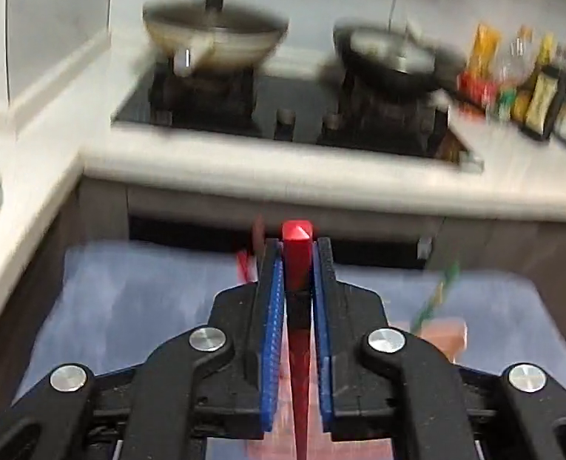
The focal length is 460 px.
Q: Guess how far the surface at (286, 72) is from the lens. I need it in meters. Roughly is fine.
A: ~1.19 meters.
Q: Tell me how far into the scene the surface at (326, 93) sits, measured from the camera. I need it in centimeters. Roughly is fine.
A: ~111 centimeters.
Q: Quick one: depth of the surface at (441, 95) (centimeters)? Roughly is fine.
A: ~125 centimeters.
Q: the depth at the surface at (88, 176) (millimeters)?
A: ~740 millimeters.
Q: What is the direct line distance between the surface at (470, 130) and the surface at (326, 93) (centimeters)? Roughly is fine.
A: ~39 centimeters.
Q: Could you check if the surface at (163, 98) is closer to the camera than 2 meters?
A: Yep.
